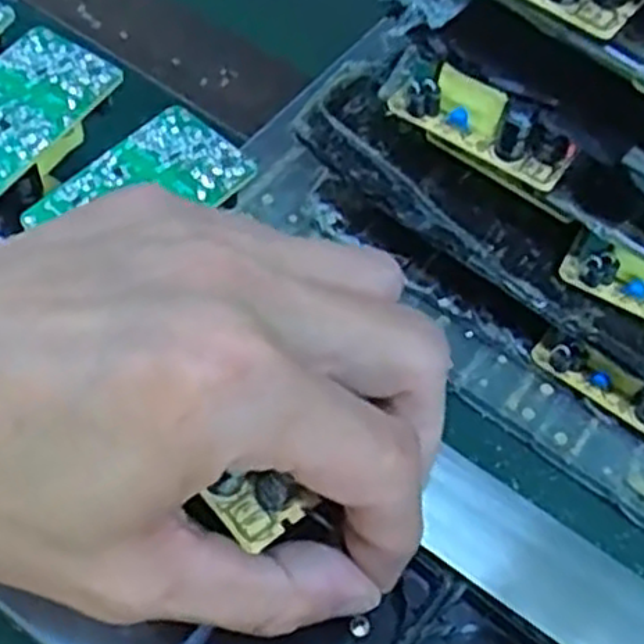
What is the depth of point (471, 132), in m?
0.292
